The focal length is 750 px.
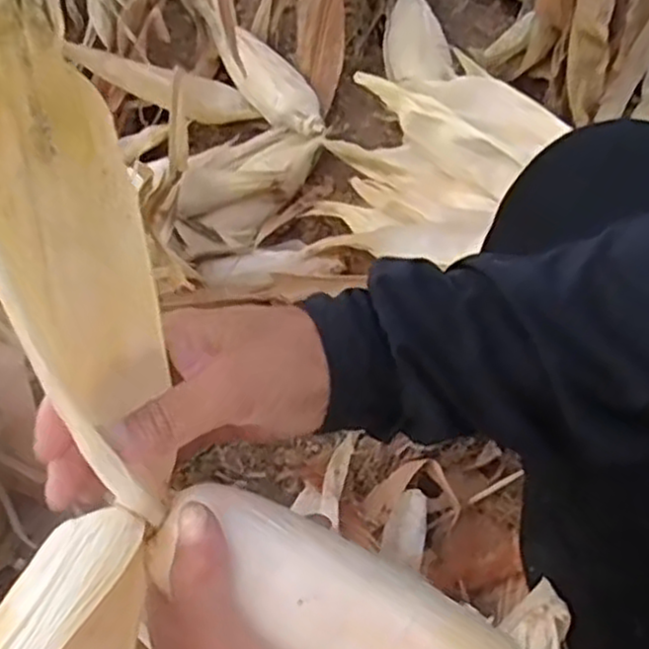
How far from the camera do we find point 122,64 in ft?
2.56

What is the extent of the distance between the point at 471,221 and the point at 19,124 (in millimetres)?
493

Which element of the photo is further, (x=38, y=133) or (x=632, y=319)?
(x=632, y=319)

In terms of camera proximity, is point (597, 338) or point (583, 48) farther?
point (583, 48)

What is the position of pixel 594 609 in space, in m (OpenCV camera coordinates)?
(0.191, 0.202, 0.520)

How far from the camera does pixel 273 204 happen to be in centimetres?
78.7

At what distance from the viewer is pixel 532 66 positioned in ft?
2.79

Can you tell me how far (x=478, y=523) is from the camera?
647 millimetres

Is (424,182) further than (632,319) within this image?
Yes

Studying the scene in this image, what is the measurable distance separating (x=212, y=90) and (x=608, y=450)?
67.0cm

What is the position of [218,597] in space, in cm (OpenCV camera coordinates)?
(-4.0, 10.2, 27.0)

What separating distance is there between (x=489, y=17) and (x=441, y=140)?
0.36 metres

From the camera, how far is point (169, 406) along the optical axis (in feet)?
0.90

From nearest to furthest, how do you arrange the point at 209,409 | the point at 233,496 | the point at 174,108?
the point at 209,409, the point at 233,496, the point at 174,108

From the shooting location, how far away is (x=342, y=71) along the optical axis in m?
0.87

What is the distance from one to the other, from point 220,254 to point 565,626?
465mm

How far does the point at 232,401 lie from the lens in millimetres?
277

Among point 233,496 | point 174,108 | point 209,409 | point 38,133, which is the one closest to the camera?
point 38,133

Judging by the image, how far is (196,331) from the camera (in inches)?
11.73

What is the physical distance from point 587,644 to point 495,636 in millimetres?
281

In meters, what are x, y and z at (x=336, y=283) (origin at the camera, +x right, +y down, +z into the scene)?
(0.010, -0.038, 0.735)

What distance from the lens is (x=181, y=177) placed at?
733 mm

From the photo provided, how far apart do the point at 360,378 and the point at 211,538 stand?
8.8 centimetres
